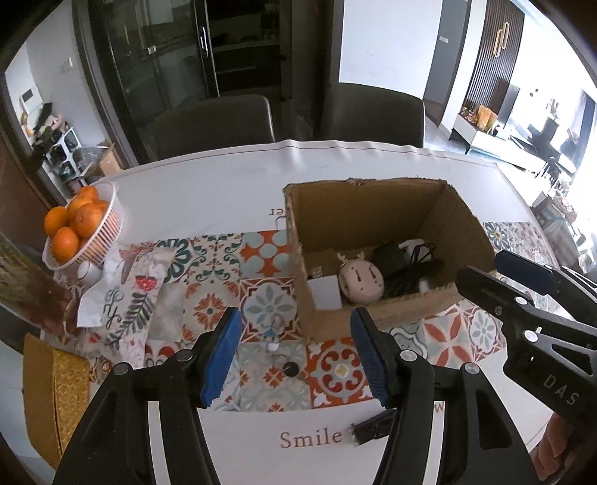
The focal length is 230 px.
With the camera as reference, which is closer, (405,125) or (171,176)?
(171,176)

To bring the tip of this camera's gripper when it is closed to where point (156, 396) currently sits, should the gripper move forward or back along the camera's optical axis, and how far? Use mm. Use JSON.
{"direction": "back", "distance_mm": 70}

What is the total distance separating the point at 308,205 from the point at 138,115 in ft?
5.53

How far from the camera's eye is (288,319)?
0.32 m

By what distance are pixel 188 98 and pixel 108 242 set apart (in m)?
1.28

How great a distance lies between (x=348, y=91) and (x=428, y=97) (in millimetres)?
3203

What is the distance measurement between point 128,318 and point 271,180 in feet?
1.26

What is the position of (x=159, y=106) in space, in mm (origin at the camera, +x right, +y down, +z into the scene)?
(-923, -996, 1115)

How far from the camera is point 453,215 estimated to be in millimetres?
266

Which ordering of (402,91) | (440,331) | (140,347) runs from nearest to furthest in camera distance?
1. (140,347)
2. (440,331)
3. (402,91)

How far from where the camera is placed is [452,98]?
178.1 centimetres

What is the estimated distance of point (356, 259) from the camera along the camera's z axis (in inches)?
14.13

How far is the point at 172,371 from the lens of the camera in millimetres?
66

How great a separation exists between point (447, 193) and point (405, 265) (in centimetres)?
12.6

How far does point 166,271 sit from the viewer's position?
1.142 ft

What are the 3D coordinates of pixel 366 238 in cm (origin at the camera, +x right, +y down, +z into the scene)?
(11.1, -2.5, 35.0)

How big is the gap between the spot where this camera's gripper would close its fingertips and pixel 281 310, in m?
0.20

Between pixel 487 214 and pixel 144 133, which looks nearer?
pixel 487 214

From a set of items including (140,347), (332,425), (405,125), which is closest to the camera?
(332,425)

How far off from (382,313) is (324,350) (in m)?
0.13

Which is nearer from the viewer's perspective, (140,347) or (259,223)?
(140,347)

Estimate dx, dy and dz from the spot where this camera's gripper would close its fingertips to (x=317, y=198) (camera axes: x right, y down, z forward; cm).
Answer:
(2.5, -10.0, 13.4)

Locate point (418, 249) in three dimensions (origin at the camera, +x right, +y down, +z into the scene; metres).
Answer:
(0.193, -0.008, 0.325)

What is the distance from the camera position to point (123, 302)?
0.26 m

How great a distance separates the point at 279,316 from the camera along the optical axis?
12.66 inches

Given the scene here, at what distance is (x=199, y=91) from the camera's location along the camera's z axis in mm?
1090

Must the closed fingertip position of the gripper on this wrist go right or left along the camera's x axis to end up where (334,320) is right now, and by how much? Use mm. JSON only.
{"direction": "right", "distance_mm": 34}
